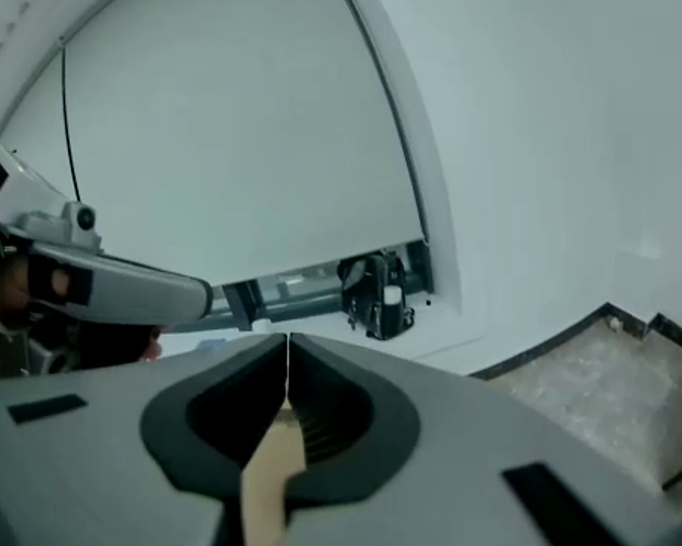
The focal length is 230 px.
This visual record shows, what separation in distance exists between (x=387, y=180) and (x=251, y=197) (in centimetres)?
53.9

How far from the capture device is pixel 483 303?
32.31 inches

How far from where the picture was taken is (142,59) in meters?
0.51

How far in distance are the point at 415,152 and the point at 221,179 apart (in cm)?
76.8

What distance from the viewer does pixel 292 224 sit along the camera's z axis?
2.845ft

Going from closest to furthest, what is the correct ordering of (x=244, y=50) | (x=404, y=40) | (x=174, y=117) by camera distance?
(x=404, y=40) < (x=244, y=50) < (x=174, y=117)

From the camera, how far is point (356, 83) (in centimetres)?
68.9

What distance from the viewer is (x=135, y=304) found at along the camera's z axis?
9.1 cm

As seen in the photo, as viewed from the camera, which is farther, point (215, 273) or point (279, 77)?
point (215, 273)

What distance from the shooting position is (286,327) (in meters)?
1.08

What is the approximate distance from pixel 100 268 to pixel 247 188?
838 mm

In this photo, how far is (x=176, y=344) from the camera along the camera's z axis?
1050mm

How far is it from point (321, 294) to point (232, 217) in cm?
61.5

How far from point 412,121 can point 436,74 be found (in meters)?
0.18

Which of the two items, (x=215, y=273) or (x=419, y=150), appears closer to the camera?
(x=419, y=150)

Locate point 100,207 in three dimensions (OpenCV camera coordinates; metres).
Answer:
(-1.267, -0.287, 0.769)

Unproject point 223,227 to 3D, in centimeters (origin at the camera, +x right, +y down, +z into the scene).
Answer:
(-48.9, -17.9, 85.3)

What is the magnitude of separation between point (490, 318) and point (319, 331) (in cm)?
68.3

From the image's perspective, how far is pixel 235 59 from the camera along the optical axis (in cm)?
59.8

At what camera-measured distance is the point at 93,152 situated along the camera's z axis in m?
0.65

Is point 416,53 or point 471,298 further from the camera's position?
point 471,298

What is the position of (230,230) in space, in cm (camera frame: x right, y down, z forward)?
(-45.5, -16.6, 86.0)

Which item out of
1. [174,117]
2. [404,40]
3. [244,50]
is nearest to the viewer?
[404,40]
